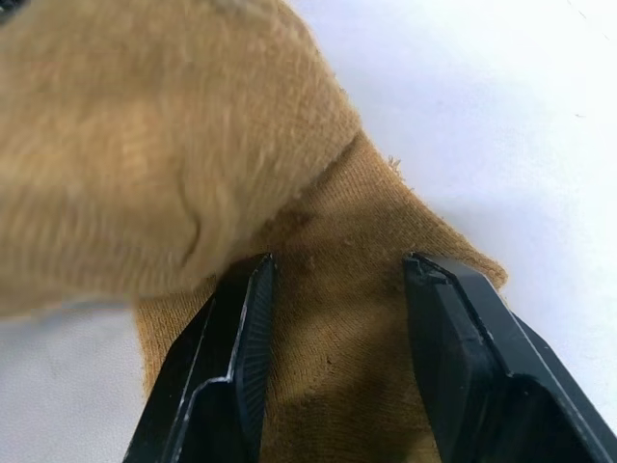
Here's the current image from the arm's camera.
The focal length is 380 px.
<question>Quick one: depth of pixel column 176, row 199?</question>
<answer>6.3 centimeters</answer>
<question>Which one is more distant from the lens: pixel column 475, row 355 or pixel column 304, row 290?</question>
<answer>Pixel column 304, row 290</answer>
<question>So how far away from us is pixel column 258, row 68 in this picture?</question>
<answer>6.8 centimeters</answer>
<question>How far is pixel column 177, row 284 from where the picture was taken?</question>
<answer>7.9 centimeters</answer>
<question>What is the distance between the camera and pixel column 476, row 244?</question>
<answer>11.5 centimeters</answer>
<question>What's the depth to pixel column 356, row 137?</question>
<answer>9.8 centimeters</answer>
